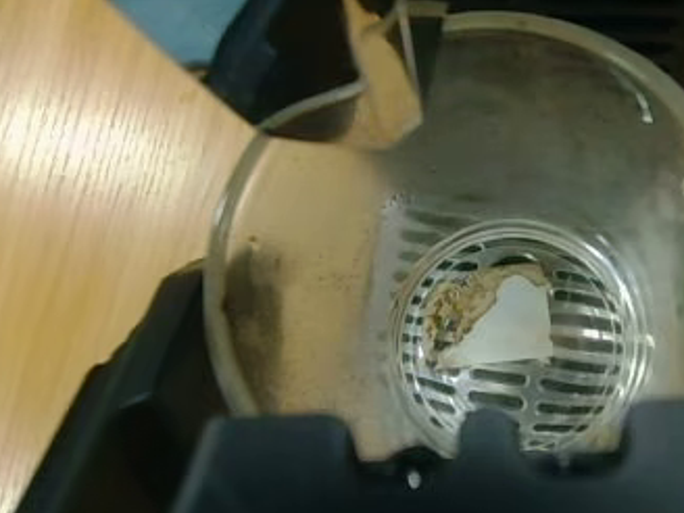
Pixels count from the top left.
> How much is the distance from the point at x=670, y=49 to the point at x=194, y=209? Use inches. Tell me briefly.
It comes to 7.2 inches.
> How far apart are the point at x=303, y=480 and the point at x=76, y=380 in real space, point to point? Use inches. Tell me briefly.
That's roughly 7.9 inches.
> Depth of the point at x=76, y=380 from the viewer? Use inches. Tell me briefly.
9.3 inches, roughly.
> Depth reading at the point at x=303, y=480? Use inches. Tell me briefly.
I'd estimate 2.1 inches.
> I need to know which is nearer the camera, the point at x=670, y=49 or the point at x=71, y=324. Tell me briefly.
The point at x=670, y=49 is closest.
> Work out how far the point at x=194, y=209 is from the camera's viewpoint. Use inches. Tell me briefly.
Around 9.3 inches.
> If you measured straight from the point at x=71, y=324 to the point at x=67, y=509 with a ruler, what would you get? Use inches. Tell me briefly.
About 7.1 inches apart.
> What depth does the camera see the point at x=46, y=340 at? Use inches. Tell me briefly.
The point at x=46, y=340 sits about 9.6 inches away.
